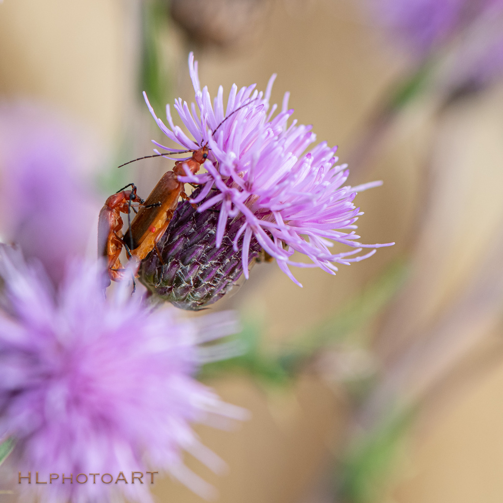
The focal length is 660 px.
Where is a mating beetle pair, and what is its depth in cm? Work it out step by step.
Pixel: (145, 215)
Edge pixels: (105, 285), (252, 99)
Size in the image = √((252 - 105)² + (285 - 99)²) = 237 px
Physical size ≈ 1.7 cm
Distance from the camera = focal length · physical size / size in the image = 660 · 1.7 / 237 = 4.7 cm
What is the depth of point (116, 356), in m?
0.06
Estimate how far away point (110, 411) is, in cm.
5.5
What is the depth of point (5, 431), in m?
0.05
